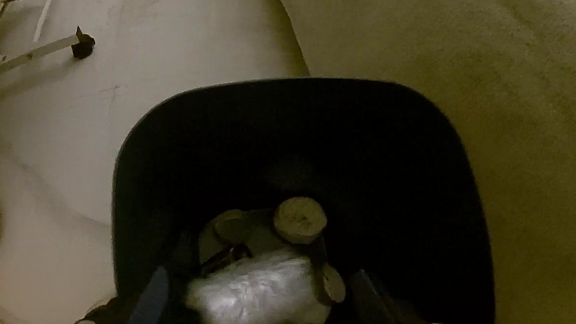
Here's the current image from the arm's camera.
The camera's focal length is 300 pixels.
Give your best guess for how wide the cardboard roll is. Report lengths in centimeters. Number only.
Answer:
6.5
